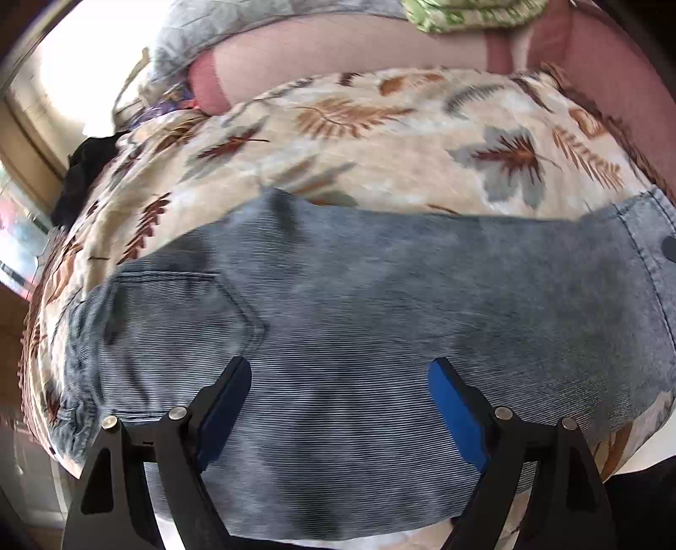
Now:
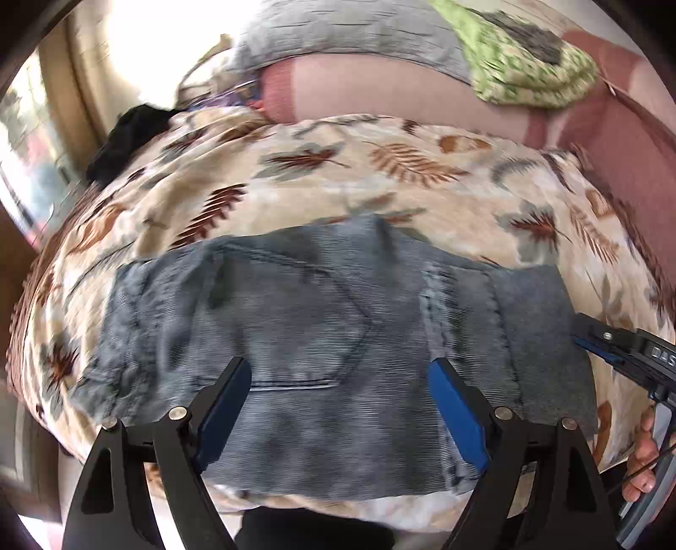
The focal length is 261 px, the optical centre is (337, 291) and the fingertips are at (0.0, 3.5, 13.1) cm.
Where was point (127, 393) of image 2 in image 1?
[81, 428]
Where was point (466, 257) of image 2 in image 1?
[404, 211]
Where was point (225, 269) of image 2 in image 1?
[119, 300]
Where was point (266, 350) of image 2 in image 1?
[154, 380]
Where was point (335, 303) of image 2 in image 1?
[218, 313]
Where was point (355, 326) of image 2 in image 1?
[235, 339]
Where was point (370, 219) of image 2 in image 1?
[267, 198]
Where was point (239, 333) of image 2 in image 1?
[131, 365]
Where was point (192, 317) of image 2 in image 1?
[98, 355]
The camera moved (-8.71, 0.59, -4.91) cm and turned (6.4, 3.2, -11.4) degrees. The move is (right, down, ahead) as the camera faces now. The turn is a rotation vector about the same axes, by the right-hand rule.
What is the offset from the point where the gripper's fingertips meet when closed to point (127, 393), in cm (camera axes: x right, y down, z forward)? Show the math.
Same point in image 1: (81, 428)
Lens distortion: too large to triangulate
Depth by eye ≈ 13.6 cm
Right of the camera ≈ -15.8 cm
Down from the camera ≈ 7.6 cm
Offset = (right, down, depth) - fingertips = (-15.8, 7.6, 13.6) - (0.0, 3.5, 13.1) = (-15.8, 4.1, 0.5) cm
Would the fingertips close on that exact spot? no
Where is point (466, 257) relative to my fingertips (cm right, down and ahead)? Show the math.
Same point in image 1: (404, 211)
Lens distortion: too large to triangulate
Depth by eye ≈ 26.4 cm
Right of the camera ≈ 14.4 cm
Down from the camera ≈ -3.8 cm
Offset = (right, down, depth) - fingertips = (14.4, -3.8, 26.4) - (0.0, 3.5, 13.1) = (14.4, -7.3, 13.3) cm
Would the fingertips close on that exact spot? no
